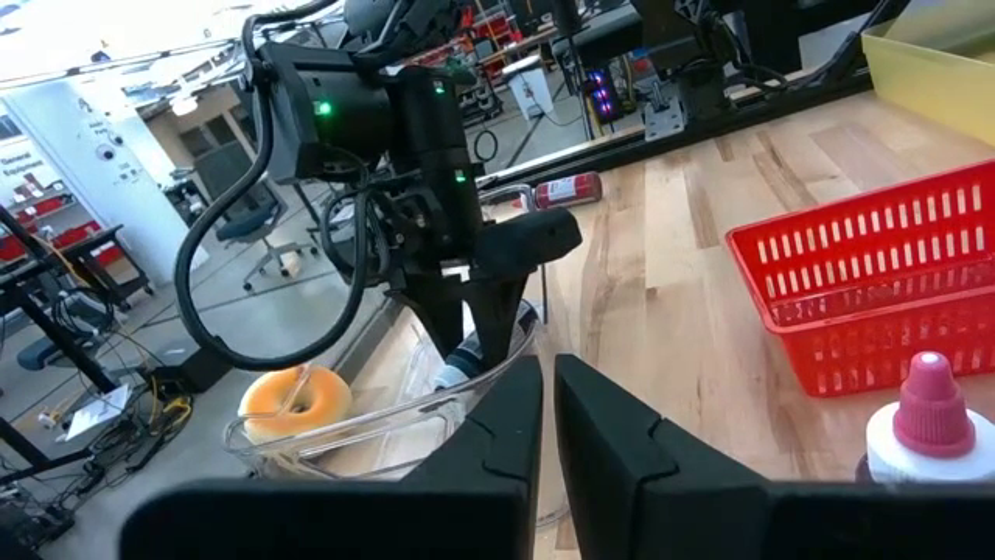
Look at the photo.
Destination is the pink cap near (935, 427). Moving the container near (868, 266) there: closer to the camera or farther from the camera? closer
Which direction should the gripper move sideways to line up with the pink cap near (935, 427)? right
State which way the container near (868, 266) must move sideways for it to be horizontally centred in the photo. left
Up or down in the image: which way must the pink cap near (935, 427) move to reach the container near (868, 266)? up
